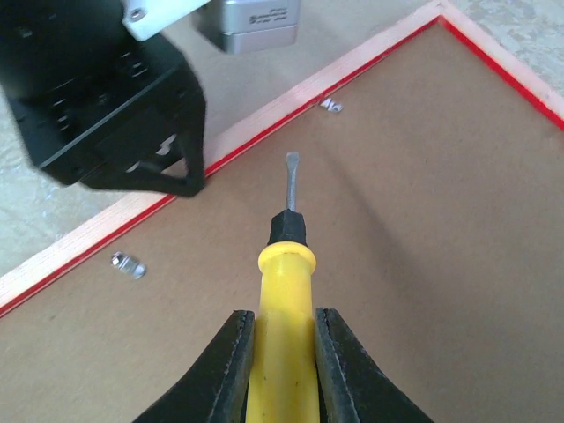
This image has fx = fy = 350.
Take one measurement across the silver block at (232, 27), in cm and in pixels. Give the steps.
True span ≈ 4.9 cm
Edges: (195, 27), (297, 27)
Span in the image = 297 - 195 = 102 px
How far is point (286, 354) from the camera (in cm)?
8.4
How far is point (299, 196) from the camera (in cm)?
22.2
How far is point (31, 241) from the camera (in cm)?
21.9
